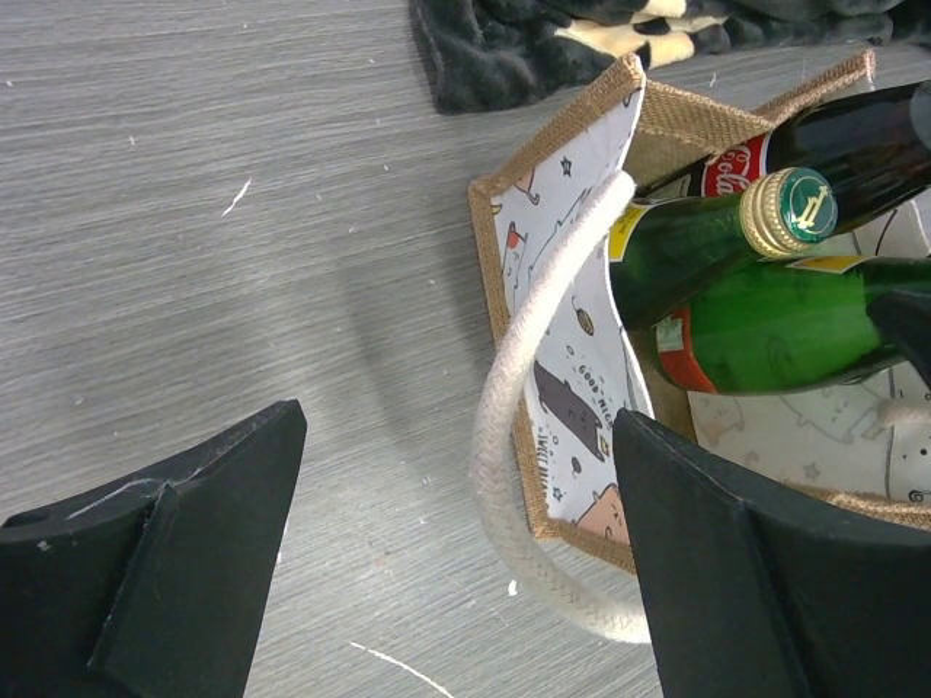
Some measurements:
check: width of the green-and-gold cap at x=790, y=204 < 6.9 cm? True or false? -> True
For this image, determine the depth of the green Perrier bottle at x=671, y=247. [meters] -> Its depth is about 0.222 m.
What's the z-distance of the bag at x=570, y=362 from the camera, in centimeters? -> 25.6 cm, roughly.
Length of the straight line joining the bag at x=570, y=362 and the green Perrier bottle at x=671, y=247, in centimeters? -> Roughly 6.6 cm in a straight line.
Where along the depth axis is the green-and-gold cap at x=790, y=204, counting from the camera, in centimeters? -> Close to 17.8 cm.
